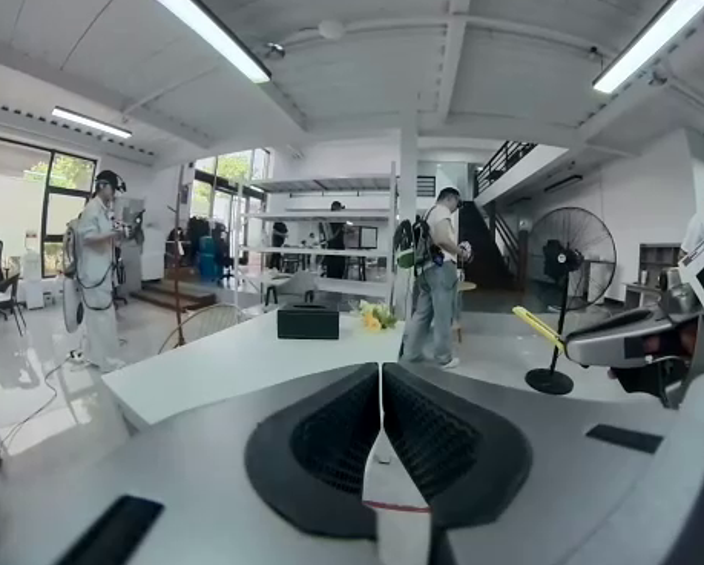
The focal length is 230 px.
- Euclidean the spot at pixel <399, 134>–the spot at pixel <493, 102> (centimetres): 125
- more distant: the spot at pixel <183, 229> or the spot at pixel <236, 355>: spot at pixel <183, 229>
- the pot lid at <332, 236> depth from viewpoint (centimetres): Not in view
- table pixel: <200, 373>
